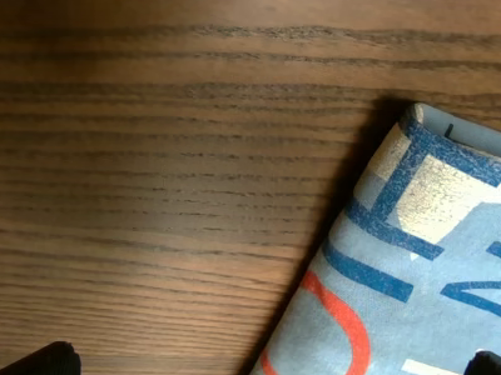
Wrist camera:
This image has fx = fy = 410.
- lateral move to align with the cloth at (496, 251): 79 millimetres to the right
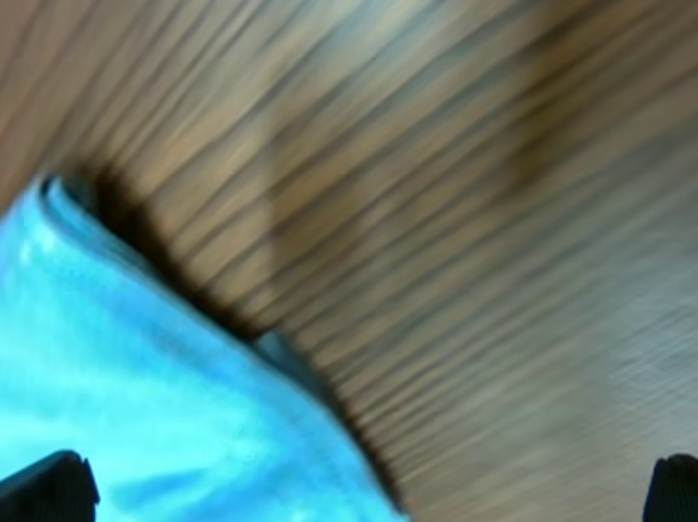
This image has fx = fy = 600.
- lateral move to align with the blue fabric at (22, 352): 102 millimetres to the left
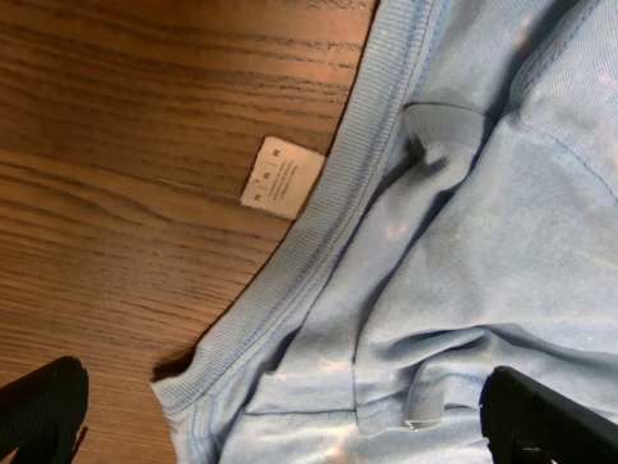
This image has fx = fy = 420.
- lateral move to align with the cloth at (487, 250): 81 millimetres to the right
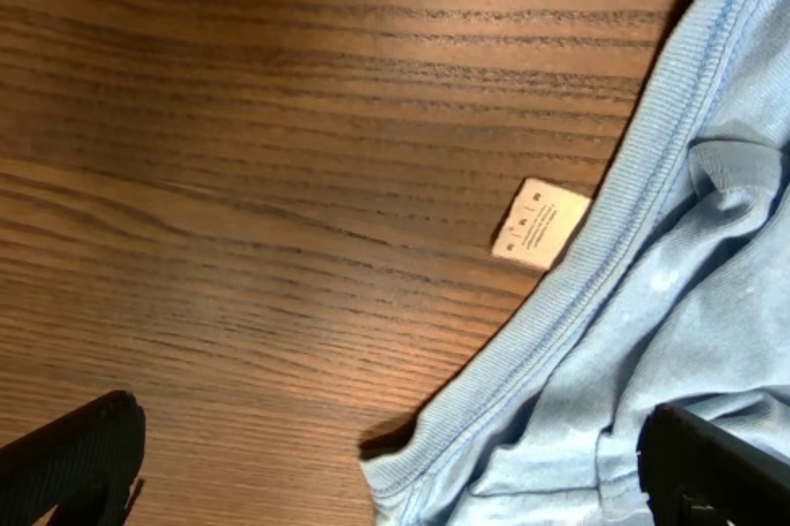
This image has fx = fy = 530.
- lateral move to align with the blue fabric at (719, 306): 103 millimetres to the right
